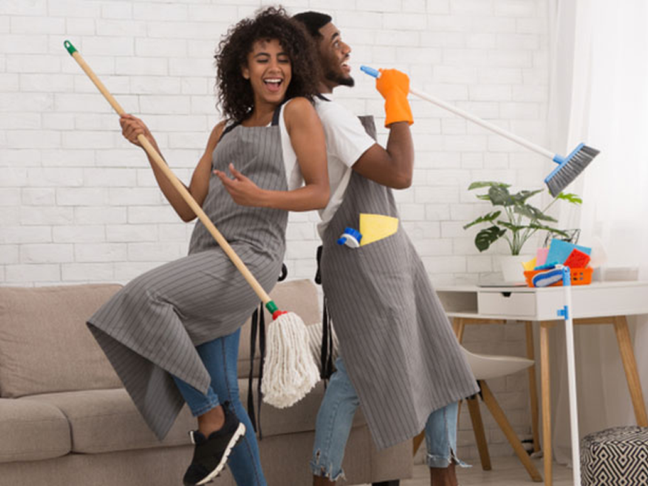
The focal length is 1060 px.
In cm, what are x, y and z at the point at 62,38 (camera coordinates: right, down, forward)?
(-103, -80, 413)

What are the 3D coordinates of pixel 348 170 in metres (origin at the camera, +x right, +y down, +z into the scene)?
(0.07, -0.19, 2.79)

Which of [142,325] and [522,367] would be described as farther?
[522,367]

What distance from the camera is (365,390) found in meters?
2.80

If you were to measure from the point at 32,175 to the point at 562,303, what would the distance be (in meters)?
2.07

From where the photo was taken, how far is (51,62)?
4.12 meters

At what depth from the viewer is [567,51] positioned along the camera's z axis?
4.61 meters

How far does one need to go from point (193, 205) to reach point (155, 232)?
1.72 m

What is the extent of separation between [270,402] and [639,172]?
2.19 m

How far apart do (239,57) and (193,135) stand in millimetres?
1668

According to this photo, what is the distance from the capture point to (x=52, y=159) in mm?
4120

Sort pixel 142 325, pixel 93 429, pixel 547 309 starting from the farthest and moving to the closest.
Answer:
pixel 547 309 > pixel 93 429 > pixel 142 325

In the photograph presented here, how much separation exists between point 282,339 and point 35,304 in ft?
4.94

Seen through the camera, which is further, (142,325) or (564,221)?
(564,221)

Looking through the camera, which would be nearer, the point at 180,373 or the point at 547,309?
the point at 180,373

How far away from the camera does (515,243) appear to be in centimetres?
439

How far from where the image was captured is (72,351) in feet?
11.9

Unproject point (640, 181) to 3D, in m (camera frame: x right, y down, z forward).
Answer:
(1.21, -0.23, 4.09)

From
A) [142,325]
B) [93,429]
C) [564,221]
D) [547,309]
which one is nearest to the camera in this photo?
[142,325]

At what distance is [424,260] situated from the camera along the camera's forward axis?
15.2 ft

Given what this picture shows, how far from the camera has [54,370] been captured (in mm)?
3577

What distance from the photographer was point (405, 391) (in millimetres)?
2767

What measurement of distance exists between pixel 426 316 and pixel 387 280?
0.66ft
